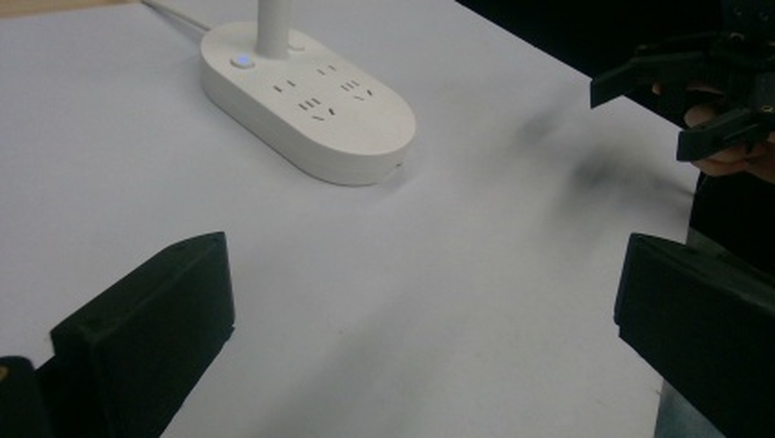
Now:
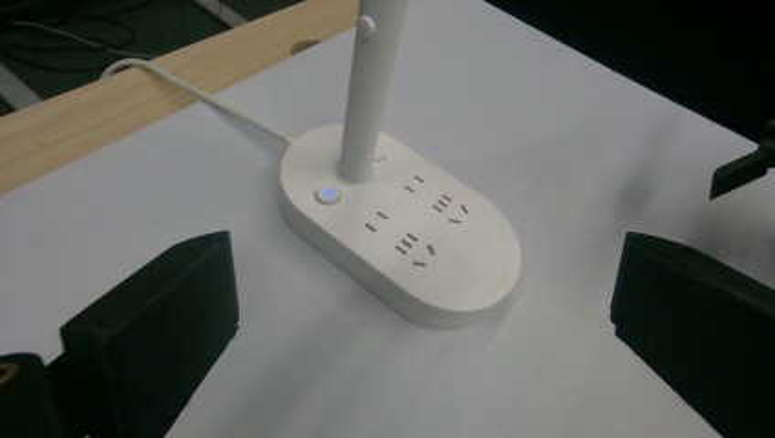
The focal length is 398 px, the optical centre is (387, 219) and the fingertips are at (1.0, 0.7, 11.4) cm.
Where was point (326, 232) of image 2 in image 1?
[235, 86]
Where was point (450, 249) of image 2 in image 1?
[350, 113]
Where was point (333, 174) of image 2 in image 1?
[251, 51]
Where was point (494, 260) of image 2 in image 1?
[390, 127]
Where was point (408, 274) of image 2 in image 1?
[307, 123]
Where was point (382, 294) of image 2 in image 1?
[281, 146]
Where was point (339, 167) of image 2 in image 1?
[257, 45]
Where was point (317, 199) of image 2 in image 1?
[231, 63]
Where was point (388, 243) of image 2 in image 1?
[292, 101]
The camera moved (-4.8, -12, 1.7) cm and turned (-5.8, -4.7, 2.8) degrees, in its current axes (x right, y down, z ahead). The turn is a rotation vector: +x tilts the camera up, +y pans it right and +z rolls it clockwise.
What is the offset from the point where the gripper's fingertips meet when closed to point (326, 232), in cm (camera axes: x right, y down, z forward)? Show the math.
In image 1: (235, 86)
Lens distortion: small
Without the rotation = (235, 86) rotated by (5.8, 4.7, -2.8) degrees = (259, 51)
Disparity in y = 51 - 232 = -181 px
Pixels from centre = 51 - 219 = -168 px
Depth = (focal length · move down - pixels from centre · move ahead) / disparity = (398 · (-12) - (-168) · 1.7) / (-181) = (-4776 - (-285.6)) / (-181) = -4490.4 / (-181) = 24.8 cm
Right of the camera = (x - centre x) · depth / focal length = (326 - 387) · 24.8 / 398 = -3.8 cm
Down from the camera = (y - centre y) · depth / focal length = (232 - 219) · 24.8 / 398 = 0.8 cm
Offset = (right, down, depth) - fingertips = (-3.8, 0.8, 24.8) - (1.0, 0.7, 11.4) = (-4.8, 0.1, 13.4) cm
Between the fingers? no
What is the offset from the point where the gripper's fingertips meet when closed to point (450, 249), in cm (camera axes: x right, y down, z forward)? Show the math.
In image 1: (350, 113)
Lens distortion: small
Without the rotation = (350, 113) rotated by (5.8, 4.7, -2.8) degrees = (376, 70)
Disparity in y = 70 - 249 = -179 px
Pixels from centre = 70 - 219 = -149 px
Depth = (focal length · move down - pixels from centre · move ahead) / disparity = (398 · (-12) - (-149) · 1.7) / (-179) = (-4776 - (-253.3)) / (-179) = -4522.7 / (-179) = 25.3 cm
Right of the camera = (x - centre x) · depth / focal length = (450 - 387) · 25.3 / 398 = 4.0 cm
Down from the camera = (y - centre y) · depth / focal length = (249 - 219) · 25.3 / 398 = 1.9 cm
Offset = (right, down, depth) - fingertips = (4.0, 1.9, 25.3) - (1.0, 0.7, 11.4) = (3.0, 1.2, 13.9) cm
Between the fingers? no
